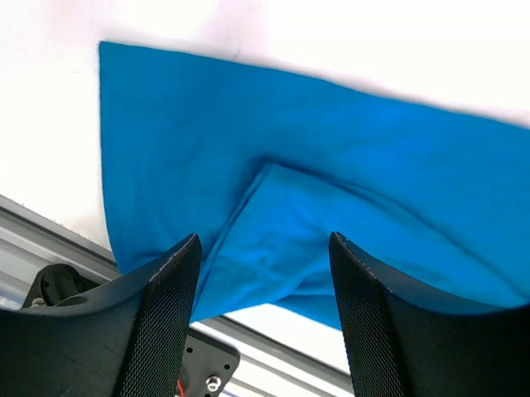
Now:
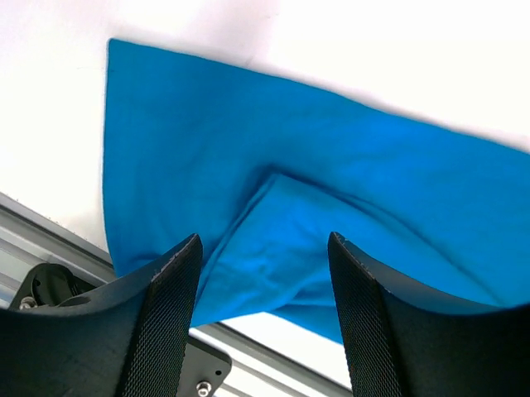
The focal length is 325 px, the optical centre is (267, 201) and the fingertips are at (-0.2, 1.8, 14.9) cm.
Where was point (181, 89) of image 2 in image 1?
[173, 87]
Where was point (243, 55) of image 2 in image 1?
[230, 49]
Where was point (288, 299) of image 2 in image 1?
[291, 290]
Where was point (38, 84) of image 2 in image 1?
[35, 90]
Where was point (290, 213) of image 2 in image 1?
[287, 204]
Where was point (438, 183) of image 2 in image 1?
[438, 165]
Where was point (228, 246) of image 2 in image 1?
[227, 239]
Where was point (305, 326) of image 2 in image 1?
[309, 316]
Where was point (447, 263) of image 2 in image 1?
[452, 246]
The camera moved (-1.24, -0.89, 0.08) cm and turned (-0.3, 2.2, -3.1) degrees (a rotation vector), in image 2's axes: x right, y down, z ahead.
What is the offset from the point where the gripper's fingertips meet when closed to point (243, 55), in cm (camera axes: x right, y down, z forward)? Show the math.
Match in image 1: (230, 49)
Lens distortion: small
Corrected for the turn = (230, 49) rotated by (0.3, -2.2, 3.1) degrees = (226, 44)
Parallax in x = 226 − 243 = -17 px
Pixels from centre = 226 − 267 = -41 px
Depth = (focal length × move right − pixels from centre × move ahead) / parallax = (325 × (-1.24) − (-41) × 0.08) / (-17) = (-403 − (-3.28)) / (-17) = -399.72 / (-17) = 23.5 cm
Right of the camera = (x − centre x) × depth / focal length = (243 − 267) × 23.5 / 325 = -1.7 cm
Down from the camera = (y − centre y) × depth / focal length = (55 − 201) × 23.5 / 325 = -10.6 cm
Offset = (right, down, depth) − fingertips = (-1.7, -10.6, 23.5) − (-0.2, 1.8, 14.9) = (-1.5, -12.4, 8.6) cm
Between the fingers? no
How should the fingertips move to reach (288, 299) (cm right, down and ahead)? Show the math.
Match in image 1: (291, 290)
Lens distortion: small
Corrected for the turn = (291, 290) rotated by (0.3, -2.2, 3.1) degrees = (274, 289)
Parallax in x = 274 − 288 = -14 px
Pixels from centre = 274 − 267 = 7 px
Depth = (focal length × move right − pixels from centre × move ahead) / parallax = (325 × (-1.24) − 7 × 0.08) / (-14) = (-403 − 0.56) / (-14) = -403.56 / (-14) = 28.8 cm
Right of the camera = (x − centre x) × depth / focal length = (288 − 267) × 28.8 / 325 = 1.9 cm
Down from the camera = (y − centre y) × depth / focal length = (299 − 201) × 28.8 / 325 = 8.7 cm
Offset = (right, down, depth) − fingertips = (1.9, 8.7, 28.8) − (-0.2, 1.8, 14.9) = (2.1, 6.9, 13.9) cm
Between the fingers? no
